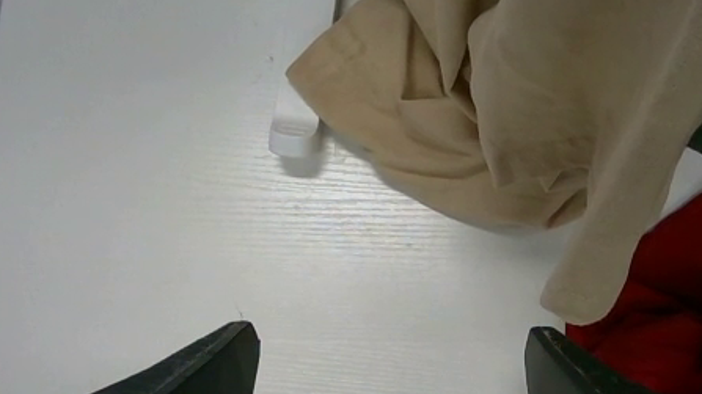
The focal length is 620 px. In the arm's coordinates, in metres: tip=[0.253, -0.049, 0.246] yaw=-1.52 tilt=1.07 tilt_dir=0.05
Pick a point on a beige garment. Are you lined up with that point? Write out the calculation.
Beige garment: at (558, 29)
Going straight down, the gripper lands at: (401, 364)
Gap right in the image ≈ 0.050 m
Gap up in the image ≈ 0.094 m
Image right, in the arm's axes = (cos(yaw), sin(yaw)) = (cos(-1.52), sin(-1.52)) = (0.051, -0.999)
Image up, in the arm's axes = (-sin(yaw), cos(yaw)) = (0.999, 0.051)
Move = gap right · image right + gap up · image up = 0.050 · (0.051, -0.999) + 0.094 · (0.999, 0.051) = (0.096, -0.045) m
New position = tip + move = (0.253, -0.049) + (0.096, -0.045) = (0.349, -0.094) m
Length of the move = √(0.096² + (-0.045)²) = 0.106 m
Lined up (within 0.02 m)? 0.106 ≥ 0.02, so no
